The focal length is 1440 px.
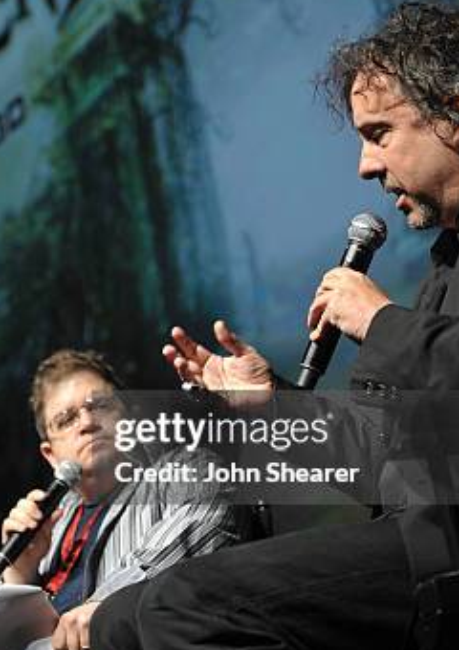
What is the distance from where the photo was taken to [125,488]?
93.9 inches

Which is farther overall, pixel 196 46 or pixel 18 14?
pixel 18 14

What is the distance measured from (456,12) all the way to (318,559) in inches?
30.8

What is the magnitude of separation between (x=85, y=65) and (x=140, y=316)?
0.67 m

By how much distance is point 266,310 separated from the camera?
2.90m

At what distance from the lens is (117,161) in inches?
132

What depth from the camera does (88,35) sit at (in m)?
3.49

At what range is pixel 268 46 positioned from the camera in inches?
114

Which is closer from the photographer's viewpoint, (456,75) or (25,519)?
(456,75)

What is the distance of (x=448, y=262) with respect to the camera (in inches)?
75.3

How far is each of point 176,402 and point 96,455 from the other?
1.83 feet

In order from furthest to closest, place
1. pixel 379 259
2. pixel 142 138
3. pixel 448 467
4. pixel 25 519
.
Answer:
pixel 142 138
pixel 379 259
pixel 25 519
pixel 448 467

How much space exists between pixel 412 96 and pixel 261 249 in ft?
3.63

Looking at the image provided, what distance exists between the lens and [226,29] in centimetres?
299

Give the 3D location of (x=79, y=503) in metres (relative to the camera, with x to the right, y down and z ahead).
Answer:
(-0.25, 0.30, 2.44)

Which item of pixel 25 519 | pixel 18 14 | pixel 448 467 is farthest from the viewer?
pixel 18 14

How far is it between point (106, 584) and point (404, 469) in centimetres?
68

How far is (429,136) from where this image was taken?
6.01 ft

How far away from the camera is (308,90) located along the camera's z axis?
281 cm

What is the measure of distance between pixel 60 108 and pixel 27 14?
1.28 ft

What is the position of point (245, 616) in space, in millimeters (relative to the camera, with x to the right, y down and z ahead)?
(17, 316, 1580)

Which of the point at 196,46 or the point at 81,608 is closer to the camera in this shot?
the point at 81,608

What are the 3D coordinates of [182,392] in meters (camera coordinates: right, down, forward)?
(-0.06, 0.08, 1.78)
